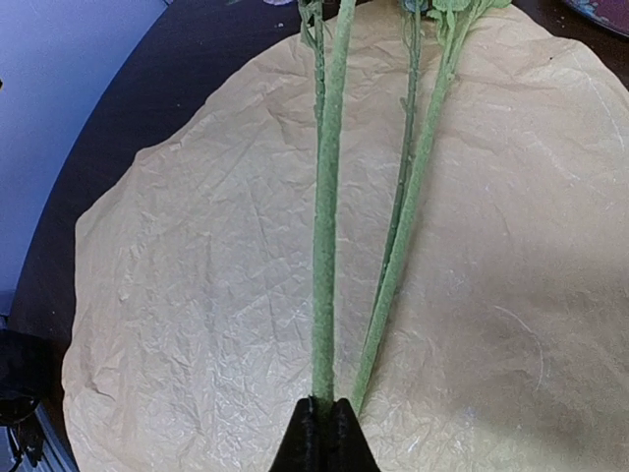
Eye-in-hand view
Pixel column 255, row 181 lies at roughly 9 inches from the camera.
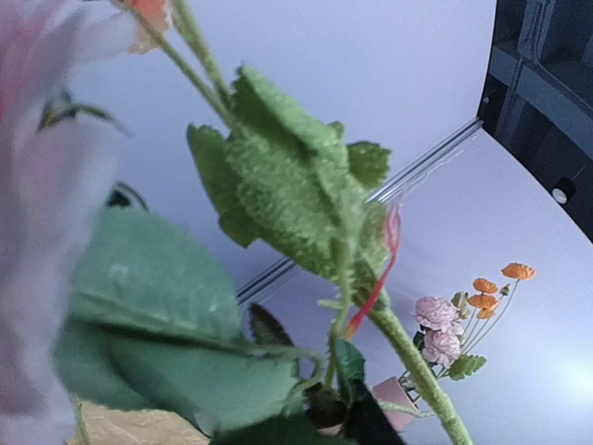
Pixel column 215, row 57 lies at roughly 13 inches from the camera.
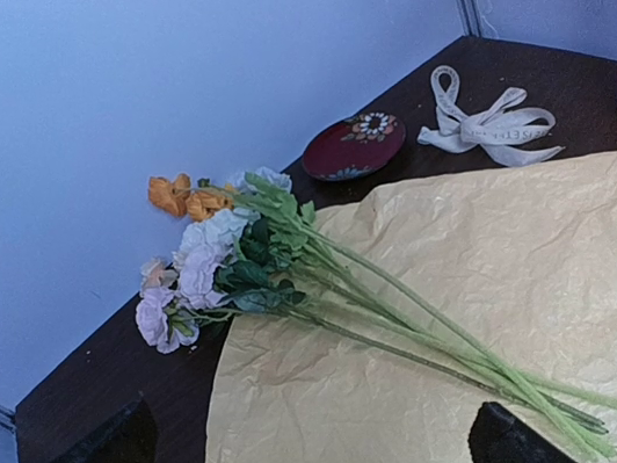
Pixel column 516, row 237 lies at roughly 14 inches from the camera.
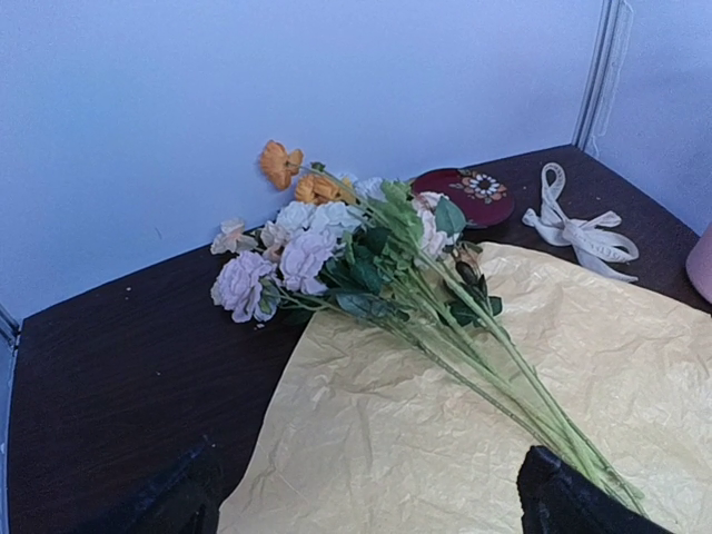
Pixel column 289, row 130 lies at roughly 18 inches from the camera.
